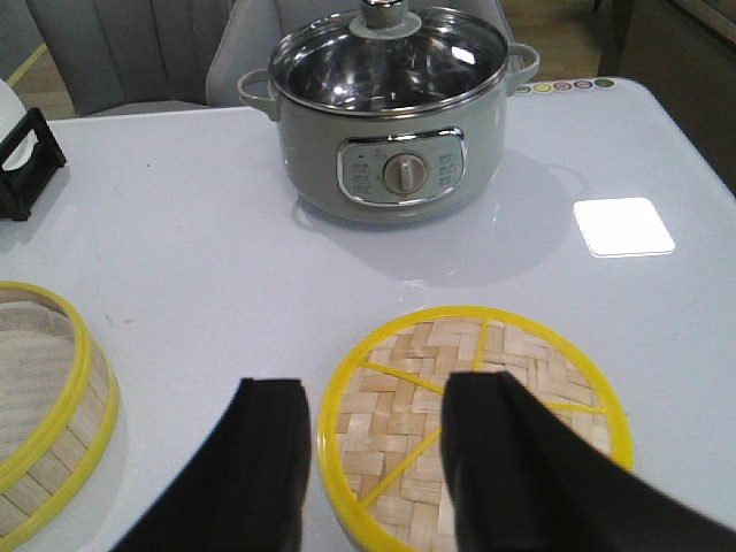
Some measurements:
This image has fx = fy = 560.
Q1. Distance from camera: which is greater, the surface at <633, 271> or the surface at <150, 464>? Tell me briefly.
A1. Farther: the surface at <633, 271>

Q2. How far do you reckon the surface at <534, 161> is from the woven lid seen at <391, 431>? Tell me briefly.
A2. It's about 40.6 cm.

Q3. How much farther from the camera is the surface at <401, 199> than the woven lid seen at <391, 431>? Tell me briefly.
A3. 14.4 cm.

